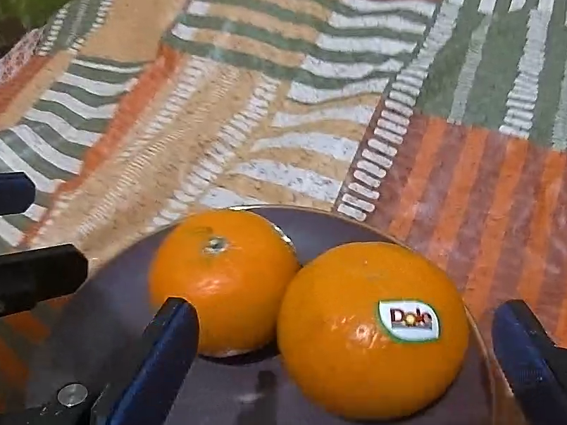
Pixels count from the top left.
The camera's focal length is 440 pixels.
The physical width of the large orange located at <373, 324> comes out to 3 inches.
In camera coordinates, the large orange located at <373, 324> has a depth of 5 inches.
The Dole sticker located at <408, 321> is at a depth of 5 inches.
